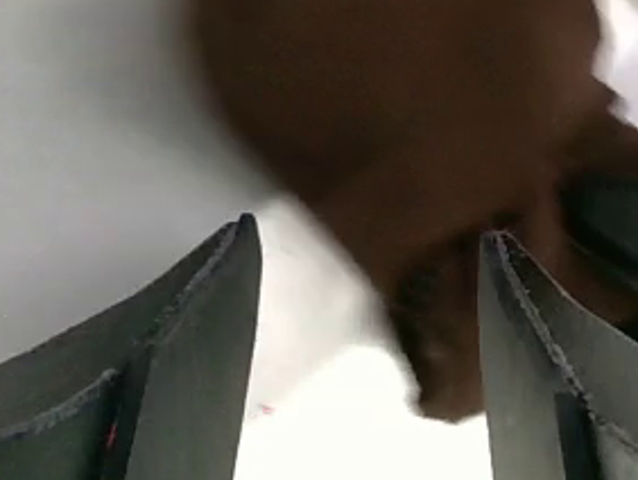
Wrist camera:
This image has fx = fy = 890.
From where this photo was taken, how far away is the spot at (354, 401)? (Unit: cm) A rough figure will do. 21 centimeters or so.
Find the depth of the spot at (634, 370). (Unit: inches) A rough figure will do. About 3 inches from the camera.
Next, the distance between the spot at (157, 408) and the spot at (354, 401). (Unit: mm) approx 124 millimeters
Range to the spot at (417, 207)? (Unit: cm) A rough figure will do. Around 18 centimeters.
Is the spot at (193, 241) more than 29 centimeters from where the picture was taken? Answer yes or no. no
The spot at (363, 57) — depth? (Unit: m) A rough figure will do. 0.15 meters or so.
